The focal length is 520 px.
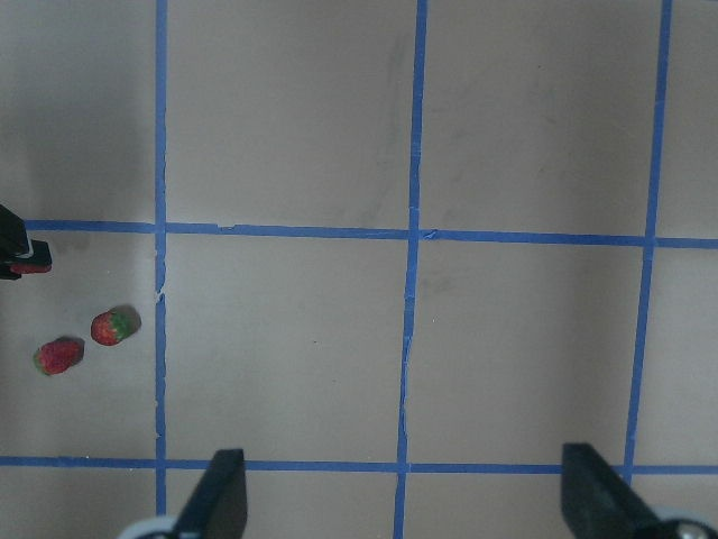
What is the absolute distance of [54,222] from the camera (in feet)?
1.619

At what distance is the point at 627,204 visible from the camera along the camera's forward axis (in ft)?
1.685

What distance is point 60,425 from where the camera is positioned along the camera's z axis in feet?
1.696

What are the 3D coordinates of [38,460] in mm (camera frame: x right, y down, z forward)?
(-324, 190, 521)

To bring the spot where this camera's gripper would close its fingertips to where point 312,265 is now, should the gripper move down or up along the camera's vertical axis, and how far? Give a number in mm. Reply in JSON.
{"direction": "up", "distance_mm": 64}

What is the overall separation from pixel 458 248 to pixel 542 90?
0.559 ft

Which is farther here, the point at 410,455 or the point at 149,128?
the point at 410,455

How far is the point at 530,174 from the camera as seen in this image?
0.506m

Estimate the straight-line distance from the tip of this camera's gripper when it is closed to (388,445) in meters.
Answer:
0.391

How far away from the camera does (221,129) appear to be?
0.490 meters

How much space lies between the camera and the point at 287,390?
522mm

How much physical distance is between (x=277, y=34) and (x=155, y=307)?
284mm

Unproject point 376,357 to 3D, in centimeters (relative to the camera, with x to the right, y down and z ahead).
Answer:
(1.6, 8.6, 52.2)

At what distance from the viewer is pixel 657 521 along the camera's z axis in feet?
0.365

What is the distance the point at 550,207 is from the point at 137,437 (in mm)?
470

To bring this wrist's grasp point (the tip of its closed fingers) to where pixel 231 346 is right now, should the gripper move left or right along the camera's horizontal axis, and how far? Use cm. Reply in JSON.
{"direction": "left", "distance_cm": 14.0}

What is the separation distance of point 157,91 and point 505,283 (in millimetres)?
380

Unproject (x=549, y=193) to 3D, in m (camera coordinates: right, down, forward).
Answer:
(0.184, -0.076, 0.509)

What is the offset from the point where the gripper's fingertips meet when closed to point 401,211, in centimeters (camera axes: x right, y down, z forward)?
(2.7, -11.6, 34.5)

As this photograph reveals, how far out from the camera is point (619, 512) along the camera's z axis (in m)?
0.112

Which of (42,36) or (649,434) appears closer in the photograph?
(42,36)

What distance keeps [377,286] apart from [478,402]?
0.158 metres

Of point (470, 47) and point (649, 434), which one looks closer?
point (470, 47)

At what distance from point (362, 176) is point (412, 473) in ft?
1.003

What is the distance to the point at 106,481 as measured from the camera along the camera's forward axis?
525 mm
